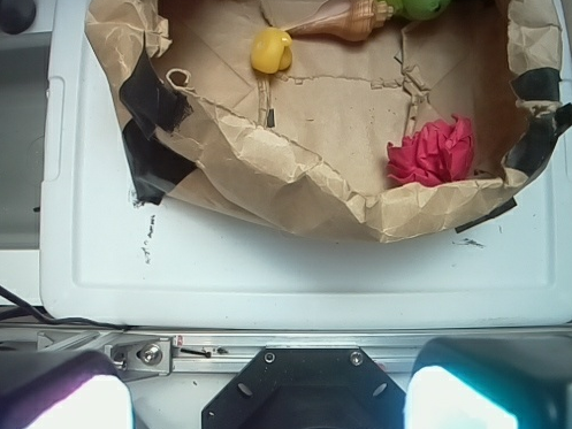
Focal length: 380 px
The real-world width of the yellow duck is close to 2.8cm.
